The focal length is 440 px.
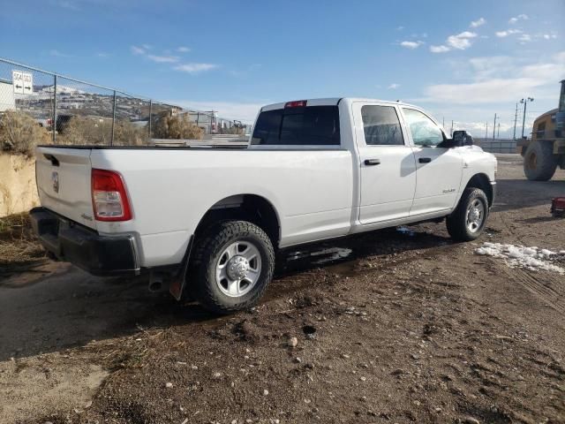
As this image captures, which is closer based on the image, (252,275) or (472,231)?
(252,275)

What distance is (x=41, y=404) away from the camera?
8.60 ft

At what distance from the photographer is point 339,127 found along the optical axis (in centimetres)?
485

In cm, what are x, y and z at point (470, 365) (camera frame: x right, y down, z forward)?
(131, 107, 306)

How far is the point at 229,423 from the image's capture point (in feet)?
7.98

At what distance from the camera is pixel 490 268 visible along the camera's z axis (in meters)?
5.35

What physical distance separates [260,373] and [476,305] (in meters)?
2.34

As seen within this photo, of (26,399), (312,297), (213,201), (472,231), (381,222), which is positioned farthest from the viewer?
(472,231)

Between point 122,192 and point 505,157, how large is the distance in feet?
140

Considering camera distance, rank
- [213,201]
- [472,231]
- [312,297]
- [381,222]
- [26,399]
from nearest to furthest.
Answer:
[26,399]
[213,201]
[312,297]
[381,222]
[472,231]

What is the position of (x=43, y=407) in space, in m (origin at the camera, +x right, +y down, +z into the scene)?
(-1.41, 1.15, 2.59)

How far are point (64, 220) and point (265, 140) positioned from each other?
108 inches

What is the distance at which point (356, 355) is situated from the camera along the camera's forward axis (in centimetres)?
320

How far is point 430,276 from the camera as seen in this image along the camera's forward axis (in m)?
5.04

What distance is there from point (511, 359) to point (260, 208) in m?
2.38

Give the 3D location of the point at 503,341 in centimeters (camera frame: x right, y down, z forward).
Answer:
(173, 101, 342)

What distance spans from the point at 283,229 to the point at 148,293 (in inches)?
61.5

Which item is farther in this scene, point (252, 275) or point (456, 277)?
point (456, 277)

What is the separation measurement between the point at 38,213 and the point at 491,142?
6664cm

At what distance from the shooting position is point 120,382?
2.82 m

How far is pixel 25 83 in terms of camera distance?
27.7ft

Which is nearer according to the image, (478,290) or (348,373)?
(348,373)

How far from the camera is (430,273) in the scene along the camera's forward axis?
514 centimetres
